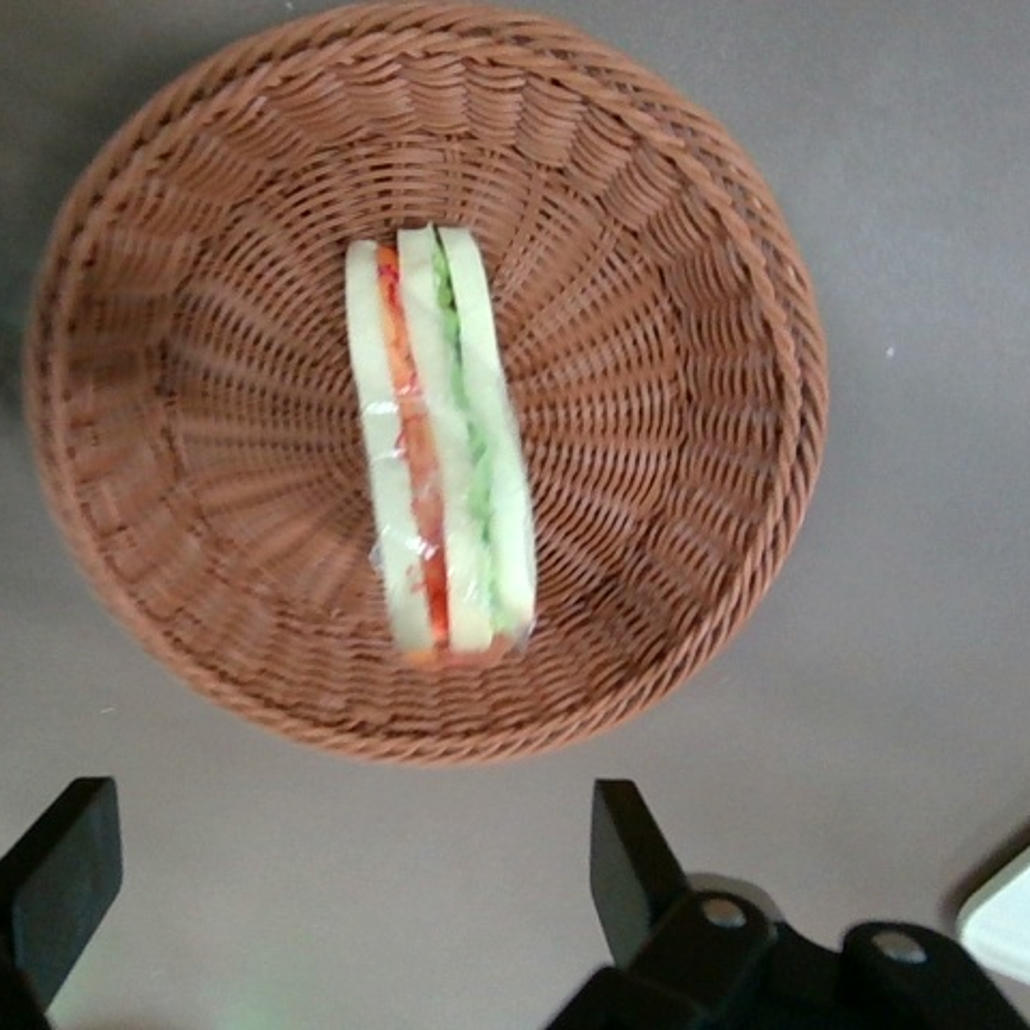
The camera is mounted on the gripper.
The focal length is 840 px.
Is the sandwich wider than 82 mm across?
Answer: No
Along the camera's axes, how far is it from the sandwich at column 440, row 428 to the basket at column 192, row 406 in each of left/right, up/down and forward/back? (in mm)
Answer: left by 104, up by 18, forward by 78
